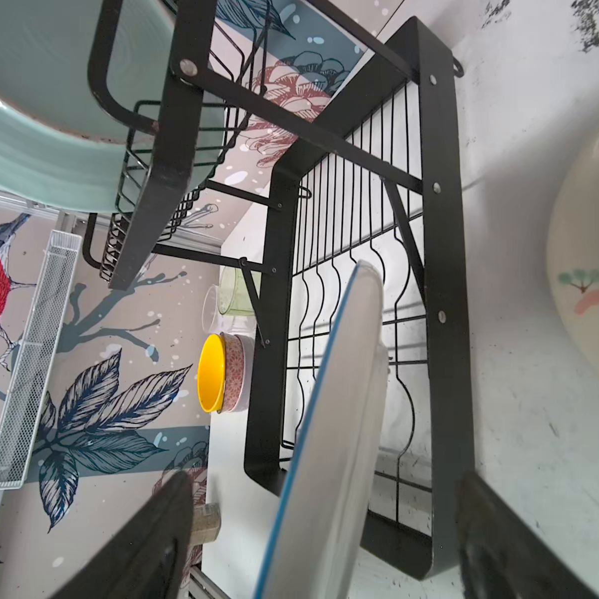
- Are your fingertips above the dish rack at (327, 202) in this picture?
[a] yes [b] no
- b
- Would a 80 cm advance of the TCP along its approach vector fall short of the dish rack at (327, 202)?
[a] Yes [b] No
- b
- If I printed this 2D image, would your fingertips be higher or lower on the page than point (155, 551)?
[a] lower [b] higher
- b
